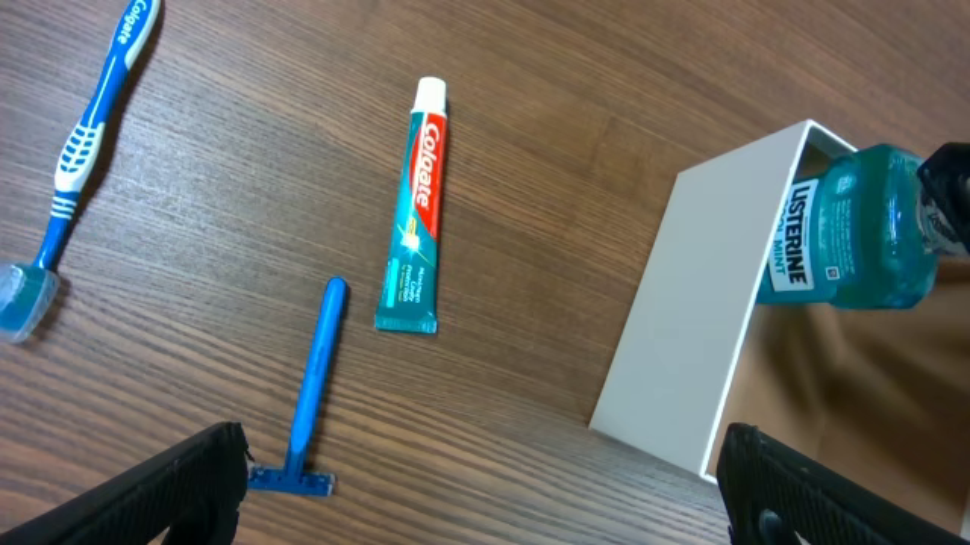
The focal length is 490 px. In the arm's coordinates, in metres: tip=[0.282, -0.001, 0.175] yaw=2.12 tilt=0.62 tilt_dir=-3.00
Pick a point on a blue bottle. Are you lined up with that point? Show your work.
Blue bottle: at (864, 232)
Where the gripper would land, going straight down: (391, 368)
Offset right in the picture ~ 0.189 m
Offset up in the picture ~ 0.066 m
Picture right, in the arm's axes = (cos(yaw), sin(yaw)) = (cos(2.12), sin(2.12)) = (-0.522, 0.853)
Picture up, in the arm's axes = (-sin(yaw), cos(yaw)) = (-0.853, -0.522)
Move = offset right * picture right + offset up * picture up = 0.189 * (-0.522, 0.853) + 0.066 * (-0.853, -0.522) = (-0.155, 0.127) m
Goal = tip + move = (0.282, -0.001) + (-0.155, 0.127) = (0.127, 0.126) m
Length of the move = sqrt((-0.155)**2 + 0.127**2) = 0.200 m
Lined up (within 0.02 m)? 0.200 >= 0.02, so no
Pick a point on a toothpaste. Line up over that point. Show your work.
Toothpaste: at (405, 308)
Where the gripper would land, going straight down: (391, 368)
Offset right in the picture ~ 0.006 m
Offset up in the picture ~ 0.034 m
Picture right, in the arm's axes = (cos(yaw), sin(yaw)) = (cos(2.12), sin(2.12)) = (-0.522, 0.853)
Picture up, in the arm's axes = (-sin(yaw), cos(yaw)) = (-0.853, -0.522)
Move = offset right * picture right + offset up * picture up = 0.006 * (-0.522, 0.853) + 0.034 * (-0.853, -0.522) = (-0.032, -0.013) m
Goal = tip + move = (0.282, -0.001) + (-0.032, -0.013) = (0.250, -0.014) m
Length of the move = sqrt((-0.032)**2 + (-0.013)**2) = 0.035 m
Lined up before the move (within 0.02 m)? 0.035 >= 0.02, so no
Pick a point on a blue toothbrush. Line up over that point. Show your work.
Blue toothbrush: at (28, 280)
Where the gripper would land, going straight down: (391, 368)
Offset right in the picture ~ -0.166 m
Offset up in the picture ~ 0.042 m
Picture right, in the arm's axes = (cos(yaw), sin(yaw)) = (cos(2.12), sin(2.12)) = (-0.522, 0.853)
Picture up, in the arm's axes = (-sin(yaw), cos(yaw)) = (-0.853, -0.522)
Move = offset right * picture right + offset up * picture up = -0.166 * (-0.522, 0.853) + 0.042 * (-0.853, -0.522) = (0.051, -0.164) m
Goal = tip + move = (0.282, -0.001) + (0.051, -0.164) = (0.333, -0.165) m
Length of the move = sqrt(0.051**2 + (-0.164)**2) = 0.172 m
Lined up before the move (within 0.02 m)? 0.172 >= 0.02, so no
